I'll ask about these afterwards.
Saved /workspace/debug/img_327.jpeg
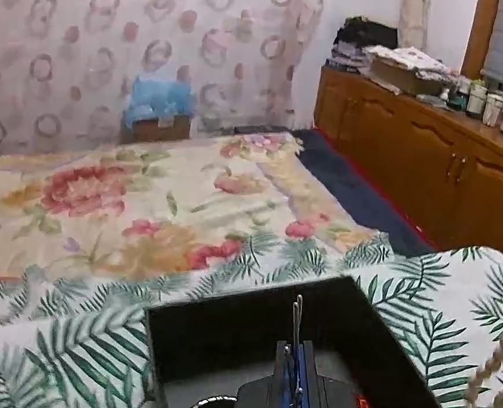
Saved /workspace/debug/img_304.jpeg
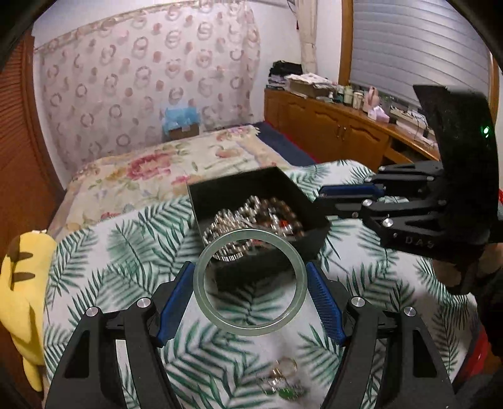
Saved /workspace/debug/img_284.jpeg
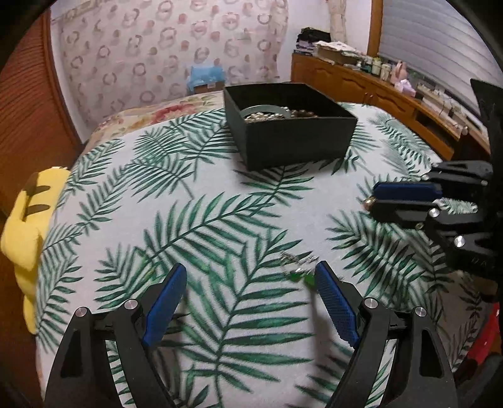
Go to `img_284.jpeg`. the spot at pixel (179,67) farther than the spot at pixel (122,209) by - 4.1 ft
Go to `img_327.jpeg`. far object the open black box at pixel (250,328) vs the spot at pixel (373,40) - the spot at pixel (373,40)
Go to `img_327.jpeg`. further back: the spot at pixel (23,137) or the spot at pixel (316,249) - the spot at pixel (23,137)
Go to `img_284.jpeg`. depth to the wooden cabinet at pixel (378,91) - 3.1 ft
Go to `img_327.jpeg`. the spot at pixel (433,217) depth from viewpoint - 4.6 ft
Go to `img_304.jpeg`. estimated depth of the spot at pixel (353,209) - 0.4 ft
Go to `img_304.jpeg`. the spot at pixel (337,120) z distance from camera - 4.2 ft
